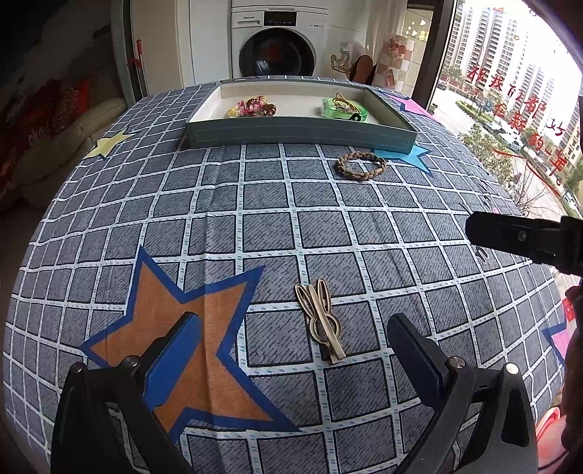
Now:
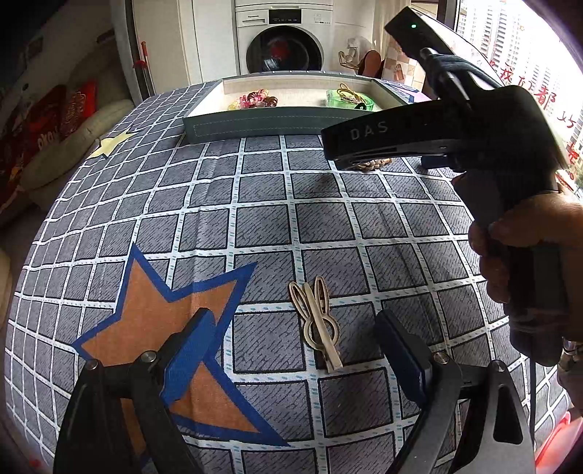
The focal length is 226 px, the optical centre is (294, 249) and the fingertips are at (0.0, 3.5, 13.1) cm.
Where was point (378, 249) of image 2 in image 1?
[373, 254]
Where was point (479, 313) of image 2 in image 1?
[463, 311]
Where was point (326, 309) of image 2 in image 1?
[329, 308]
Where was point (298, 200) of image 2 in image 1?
[299, 208]
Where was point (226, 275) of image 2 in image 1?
[236, 277]
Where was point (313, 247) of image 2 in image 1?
[315, 251]
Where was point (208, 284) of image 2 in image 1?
[220, 286]
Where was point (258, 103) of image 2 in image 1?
[257, 110]
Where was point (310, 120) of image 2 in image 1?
[308, 130]
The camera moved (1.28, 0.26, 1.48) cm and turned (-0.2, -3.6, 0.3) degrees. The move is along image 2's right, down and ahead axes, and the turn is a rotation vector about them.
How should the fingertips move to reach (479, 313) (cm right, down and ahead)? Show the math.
Match in image 1: (463, 311)
Lens distortion: too large to triangulate
Depth by eye ≈ 11.7 cm
Right of the camera ≈ 13.4 cm
Down from the camera ≈ 4.6 cm
Offset = (right, down, depth) - fingertips = (13.4, 4.6, 11.7) - (0.0, 3.5, 13.1) = (13.4, 1.1, -1.4) cm
Between the fingers? no
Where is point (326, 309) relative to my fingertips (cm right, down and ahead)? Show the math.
Match in image 1: (329, 308)
Lens distortion: small
With the camera's turn undone = (329, 308) rotated by (0.2, 3.6, -0.3) degrees = (344, 308)
Disparity in x = 344 - 326 = 18 px
Pixels from centre = 344 - 294 = 50 px
Depth = (focal length × move right - pixels from centre × move ahead) / disparity = (226 × 1.28 - 50 × 1.48) / 18 = (289.28 - 74) / 18 = 215.28 / 18 = 12.0 cm
Right of the camera ≈ 1.8 cm
Down from the camera ≈ 3.3 cm
Offset = (right, down, depth) - fingertips = (1.8, 3.3, 12.0) - (0.0, 3.5, 13.1) = (1.8, -0.2, -1.1) cm
Between the fingers? yes
